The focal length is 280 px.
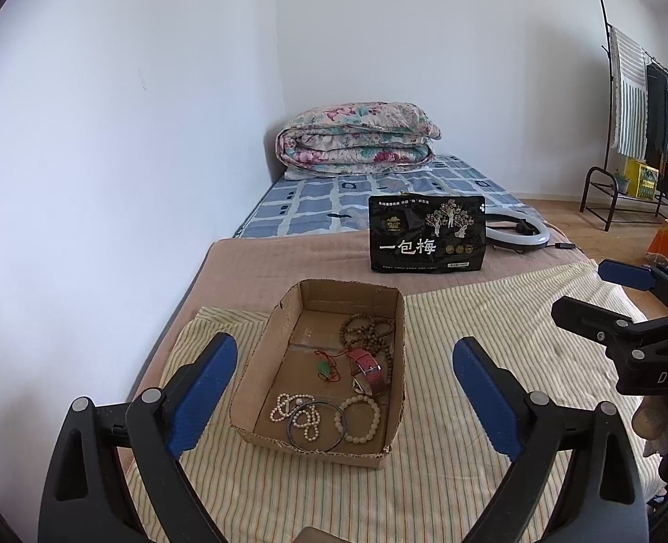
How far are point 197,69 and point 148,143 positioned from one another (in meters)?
0.301

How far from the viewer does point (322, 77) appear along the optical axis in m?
1.377

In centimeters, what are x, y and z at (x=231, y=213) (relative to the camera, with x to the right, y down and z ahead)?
(-31.6, -17.7, 82.1)

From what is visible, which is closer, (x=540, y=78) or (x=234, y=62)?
(x=234, y=62)

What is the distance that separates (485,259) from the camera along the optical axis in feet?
1.870

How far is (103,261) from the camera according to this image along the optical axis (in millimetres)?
325

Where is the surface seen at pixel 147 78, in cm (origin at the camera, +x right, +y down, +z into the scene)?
(-36.0, -35.9, 35.7)

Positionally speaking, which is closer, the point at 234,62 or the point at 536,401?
the point at 536,401

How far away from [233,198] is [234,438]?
718mm

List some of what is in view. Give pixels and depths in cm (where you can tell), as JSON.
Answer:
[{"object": "pearl string", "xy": [299, 417]}, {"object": "red watch", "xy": [368, 369], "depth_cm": 31.0}, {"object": "cardboard box", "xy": [396, 421], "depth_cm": 25.3}, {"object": "striped cloth", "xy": [452, 385]}]

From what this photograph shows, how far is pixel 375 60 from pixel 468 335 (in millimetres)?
1605

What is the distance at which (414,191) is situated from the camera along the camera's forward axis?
3.314 feet

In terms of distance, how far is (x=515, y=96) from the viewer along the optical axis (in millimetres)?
1323

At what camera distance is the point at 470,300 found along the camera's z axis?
1.525 ft

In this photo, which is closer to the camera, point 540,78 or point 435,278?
point 435,278

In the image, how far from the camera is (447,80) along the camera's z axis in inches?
52.60

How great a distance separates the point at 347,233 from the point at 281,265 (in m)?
0.193

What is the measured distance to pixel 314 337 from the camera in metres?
0.422
